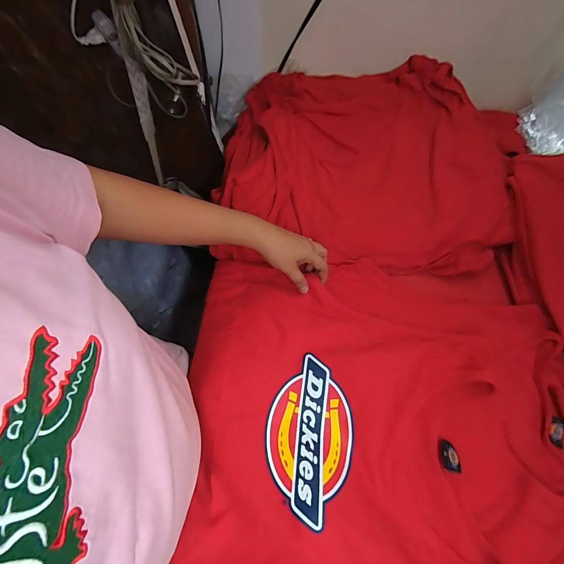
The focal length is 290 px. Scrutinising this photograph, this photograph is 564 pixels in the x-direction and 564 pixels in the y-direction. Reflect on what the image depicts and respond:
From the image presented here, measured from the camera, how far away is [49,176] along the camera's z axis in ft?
0.910

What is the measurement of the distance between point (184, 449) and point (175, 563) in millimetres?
193

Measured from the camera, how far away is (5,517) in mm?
156

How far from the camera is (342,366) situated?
491 millimetres

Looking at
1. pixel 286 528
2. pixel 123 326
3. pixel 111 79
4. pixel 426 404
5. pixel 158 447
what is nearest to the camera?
pixel 123 326

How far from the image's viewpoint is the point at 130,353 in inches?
9.55

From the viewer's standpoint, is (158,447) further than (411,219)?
No

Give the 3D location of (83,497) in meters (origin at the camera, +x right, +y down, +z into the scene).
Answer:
(-0.130, 0.141, 0.192)

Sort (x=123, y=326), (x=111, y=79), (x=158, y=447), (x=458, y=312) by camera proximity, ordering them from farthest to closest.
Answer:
1. (x=111, y=79)
2. (x=458, y=312)
3. (x=158, y=447)
4. (x=123, y=326)

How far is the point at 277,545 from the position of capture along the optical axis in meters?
0.393

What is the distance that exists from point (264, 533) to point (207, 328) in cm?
30.6

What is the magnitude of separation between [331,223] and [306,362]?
271 mm

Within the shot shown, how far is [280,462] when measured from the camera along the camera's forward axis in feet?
1.429

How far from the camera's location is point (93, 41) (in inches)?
19.18

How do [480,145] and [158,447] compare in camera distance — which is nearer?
[158,447]

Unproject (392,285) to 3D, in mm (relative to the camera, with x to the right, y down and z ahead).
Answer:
(210, 6, 559)

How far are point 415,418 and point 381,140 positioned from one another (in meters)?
0.524

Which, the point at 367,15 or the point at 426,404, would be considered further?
the point at 367,15

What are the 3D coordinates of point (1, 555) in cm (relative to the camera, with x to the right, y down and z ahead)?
(-14.2, 13.9, 14.9)

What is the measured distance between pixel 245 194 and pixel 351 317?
308mm

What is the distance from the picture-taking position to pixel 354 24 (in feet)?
2.110

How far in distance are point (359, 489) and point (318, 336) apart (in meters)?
0.223

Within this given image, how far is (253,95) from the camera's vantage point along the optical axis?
27.30 inches
